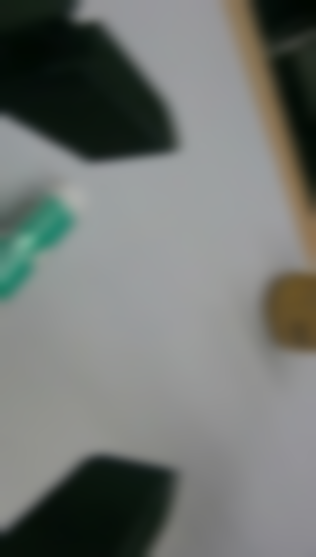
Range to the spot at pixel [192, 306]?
303 mm
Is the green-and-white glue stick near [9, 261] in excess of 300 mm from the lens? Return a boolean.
false
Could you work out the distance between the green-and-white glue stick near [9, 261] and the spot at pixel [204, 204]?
193 mm
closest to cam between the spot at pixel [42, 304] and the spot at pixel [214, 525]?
the spot at pixel [42, 304]
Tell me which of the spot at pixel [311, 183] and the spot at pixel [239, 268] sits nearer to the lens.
the spot at pixel [239, 268]
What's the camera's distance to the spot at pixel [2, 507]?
183 mm
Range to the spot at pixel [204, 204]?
319 mm
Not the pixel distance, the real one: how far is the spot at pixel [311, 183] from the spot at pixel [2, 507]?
2202 mm
